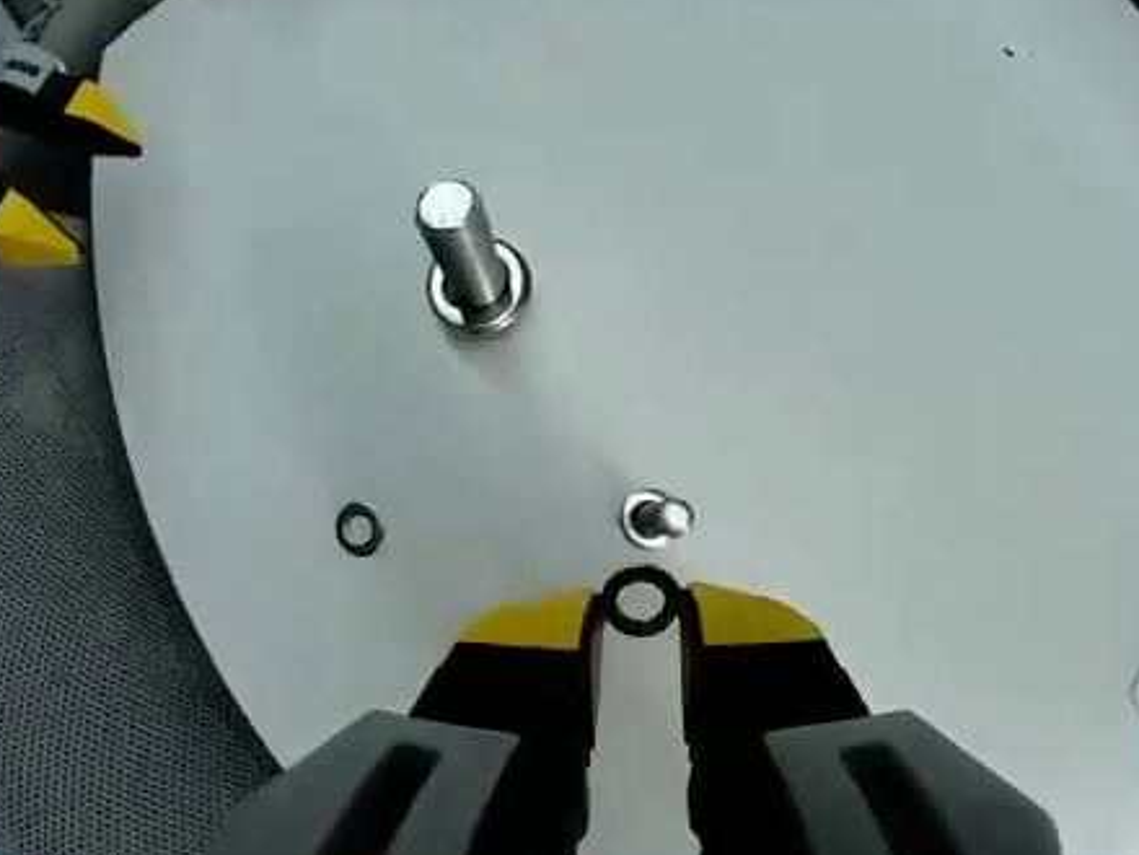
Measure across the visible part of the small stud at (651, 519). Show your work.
Physical span ≈ 2.6 cm
Opposite edges: (619, 519), (695, 519)
Span in the image = 695 - 619 = 76 px
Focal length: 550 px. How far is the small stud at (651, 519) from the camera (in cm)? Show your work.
Depth = focal length × physical span / span in the image = 550 × 2.6 / 76 = 18.8 cm
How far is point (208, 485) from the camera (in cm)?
17.5
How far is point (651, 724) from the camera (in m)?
0.16
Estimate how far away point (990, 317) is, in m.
0.22
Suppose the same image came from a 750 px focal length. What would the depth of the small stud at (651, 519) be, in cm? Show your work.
Depth = focal length × physical span / span in the image = 750 × 2.6 / 76 = 25.7 cm
